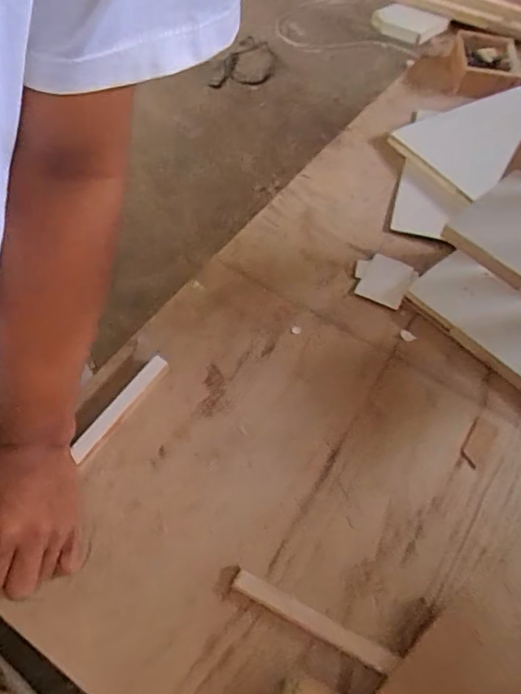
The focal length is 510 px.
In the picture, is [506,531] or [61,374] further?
[506,531]

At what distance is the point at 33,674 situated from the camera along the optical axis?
3.131 feet

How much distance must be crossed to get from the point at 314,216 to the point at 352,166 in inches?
5.61

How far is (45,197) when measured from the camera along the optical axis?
1.017 feet

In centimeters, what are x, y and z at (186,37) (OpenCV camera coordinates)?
(-3.8, -15.9, 26.1)

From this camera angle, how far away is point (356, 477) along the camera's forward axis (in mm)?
507

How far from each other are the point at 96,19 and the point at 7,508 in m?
0.337

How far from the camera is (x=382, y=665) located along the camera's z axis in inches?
16.18

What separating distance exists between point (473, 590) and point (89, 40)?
0.498 metres

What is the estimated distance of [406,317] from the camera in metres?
0.617

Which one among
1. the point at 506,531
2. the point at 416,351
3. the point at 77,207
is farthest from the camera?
the point at 416,351

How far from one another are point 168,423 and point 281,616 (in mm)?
207

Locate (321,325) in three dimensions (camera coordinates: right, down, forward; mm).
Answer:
(74, -27, 619)

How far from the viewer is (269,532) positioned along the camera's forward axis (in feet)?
1.532

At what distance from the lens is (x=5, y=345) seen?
394 millimetres

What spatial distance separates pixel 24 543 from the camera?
15.58 inches

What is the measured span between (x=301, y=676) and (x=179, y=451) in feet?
0.711

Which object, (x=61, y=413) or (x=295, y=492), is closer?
(x=61, y=413)

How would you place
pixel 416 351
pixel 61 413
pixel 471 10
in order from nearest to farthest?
pixel 61 413 → pixel 416 351 → pixel 471 10

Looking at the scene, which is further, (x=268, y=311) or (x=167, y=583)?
(x=268, y=311)

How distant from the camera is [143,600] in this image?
1.417ft

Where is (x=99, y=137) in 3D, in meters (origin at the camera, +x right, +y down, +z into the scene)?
(-0.096, -0.126, 0.305)

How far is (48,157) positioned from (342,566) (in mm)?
397
